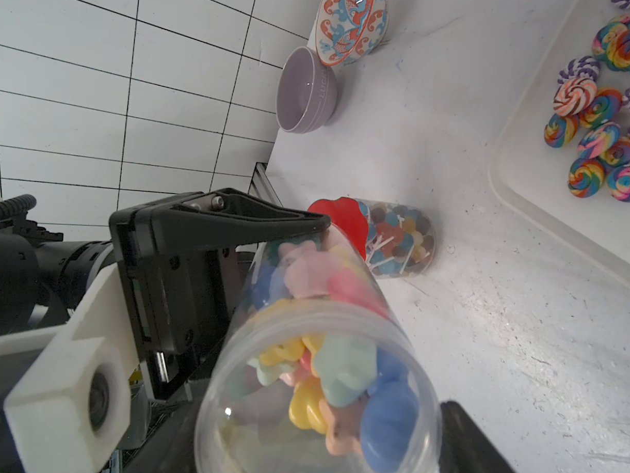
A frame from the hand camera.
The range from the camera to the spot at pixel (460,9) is 342mm.
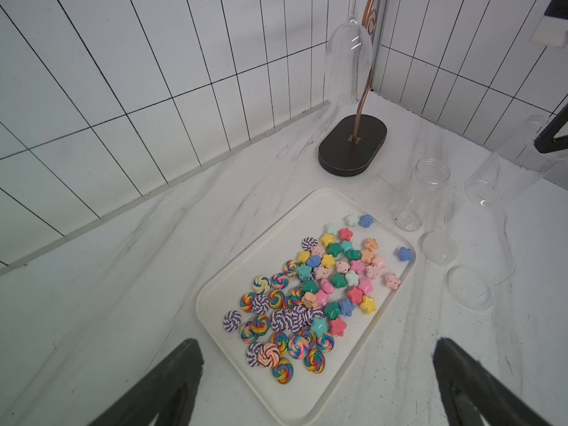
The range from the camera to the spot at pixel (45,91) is 361mm.
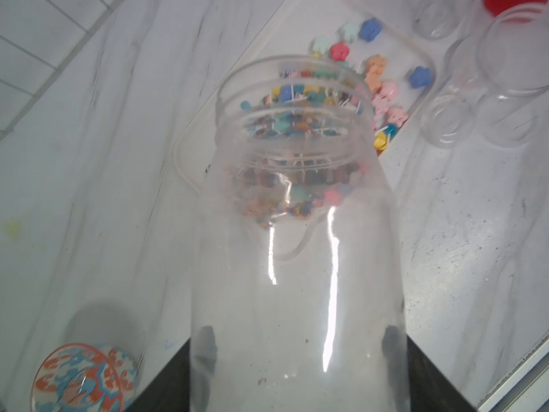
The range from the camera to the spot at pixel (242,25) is 323mm.
